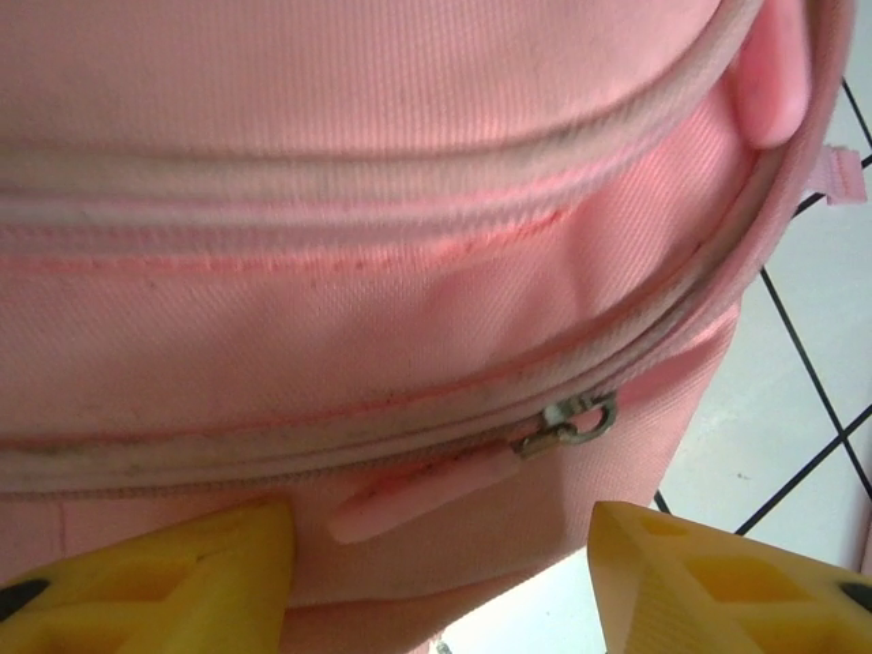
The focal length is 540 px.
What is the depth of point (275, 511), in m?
0.085
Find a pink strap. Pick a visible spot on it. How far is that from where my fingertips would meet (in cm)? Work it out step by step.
Where the fingertips would meet: at (441, 526), depth ~ 9.4 cm
Pink strap: at (837, 173), depth ~ 25.6 cm
Ahead = object depth - fingertip depth = 25.6 - 9.4 = 16.2 cm
Right of the fingertips ~ 19.2 cm
Down from the fingertips ~ -10.9 cm
Total distance = sqrt(ahead**2 + right**2 + down**2) = sqrt(16.2**2 + 19.2**2 + (-10.9)**2) = 27.4 cm
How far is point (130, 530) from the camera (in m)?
0.083
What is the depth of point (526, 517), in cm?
9.9
